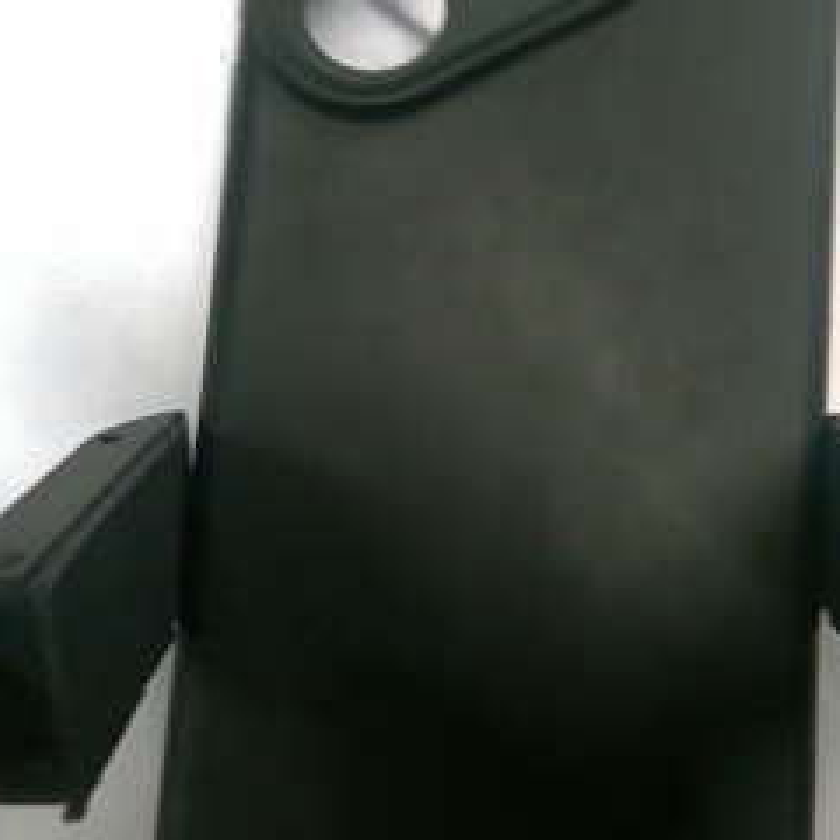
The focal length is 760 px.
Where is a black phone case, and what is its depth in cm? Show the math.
Position in the image: (498, 582)
Opposite edges: (204, 409), (817, 430)
Apparent size = √((817 − 204)² + (430 − 409)²) = 613 px
True size ≈ 6.9 cm
Depth = focal length × true size / apparent size = 760 × 6.9 / 613 = 8.6 cm
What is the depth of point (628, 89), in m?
0.088
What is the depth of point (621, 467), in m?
0.085
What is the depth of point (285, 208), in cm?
8.8
